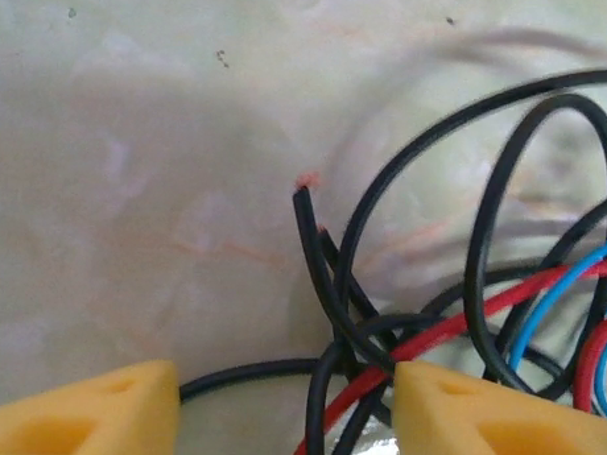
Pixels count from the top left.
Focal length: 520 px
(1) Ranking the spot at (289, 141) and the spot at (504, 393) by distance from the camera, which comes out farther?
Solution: the spot at (289, 141)
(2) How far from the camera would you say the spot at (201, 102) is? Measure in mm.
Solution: roughly 99 mm
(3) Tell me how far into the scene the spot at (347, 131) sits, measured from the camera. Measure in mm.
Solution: roughly 109 mm
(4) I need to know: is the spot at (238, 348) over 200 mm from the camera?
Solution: nope
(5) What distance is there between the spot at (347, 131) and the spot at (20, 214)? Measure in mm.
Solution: roughly 65 mm
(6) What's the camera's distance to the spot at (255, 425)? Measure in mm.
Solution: roughly 105 mm
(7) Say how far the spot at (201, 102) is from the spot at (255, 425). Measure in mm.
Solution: roughly 65 mm
